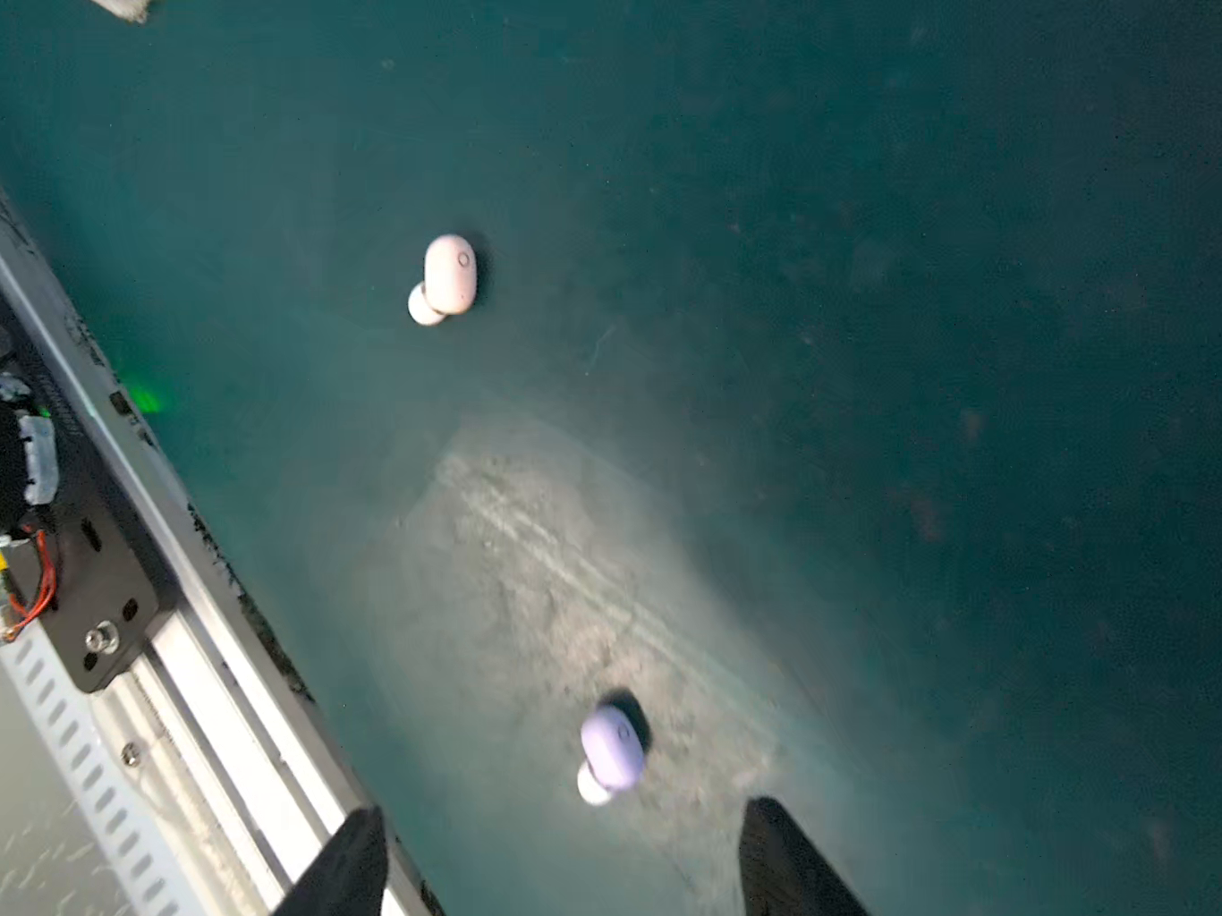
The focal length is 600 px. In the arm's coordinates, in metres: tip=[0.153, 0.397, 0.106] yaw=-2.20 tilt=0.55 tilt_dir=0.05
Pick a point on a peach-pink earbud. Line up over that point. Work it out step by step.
Peach-pink earbud: at (450, 275)
Going straight down, the gripper lands at: (647, 656)
Gap right in the picture ≈ -0.058 m
Gap up in the picture ≈ 0.106 m
Picture right, in the arm's axes = (cos(yaw), sin(yaw)) = (cos(-2.20), sin(-2.20)) = (-0.589, -0.808)
Picture up, in the arm's axes = (-sin(yaw), cos(yaw)) = (0.808, -0.589)
Move = gap right × picture right + gap up × picture up = -0.058 × (-0.589, -0.808) + 0.106 × (0.808, -0.589) = (0.120, -0.016) m
New position = tip + move = (0.153, 0.397) + (0.120, -0.016) = (0.273, 0.381) m
Distance to move = √(0.120² + (-0.016)²) = 0.121 m
Lined up before moving (within 0.02 m)? 0.121 ≥ 0.02, so no
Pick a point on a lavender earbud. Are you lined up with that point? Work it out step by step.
Lavender earbud: at (613, 748)
Going straight down, the gripper lands at: (647, 656)
Gap right in the picture ≈ -0.008 m
Gap up in the picture ≈ -0.022 m
Picture right, in the arm's axes = (cos(yaw), sin(yaw)) = (cos(-2.20), sin(-2.20)) = (-0.589, -0.808)
Picture up, in the arm's axes = (-sin(yaw), cos(yaw)) = (0.808, -0.589)
Move = gap right × picture right + gap up × picture up = -0.008 × (-0.589, -0.808) + (-0.022) × (0.808, -0.589) = (-0.013, 0.019) m
New position = tip + move = (0.153, 0.397) + (-0.013, 0.019) = (0.140, 0.416) m
Distance to move = √((-0.013)² + 0.019²) = 0.023 m
Lined up (within 0.02 m)? 0.023 ≥ 0.02, so no
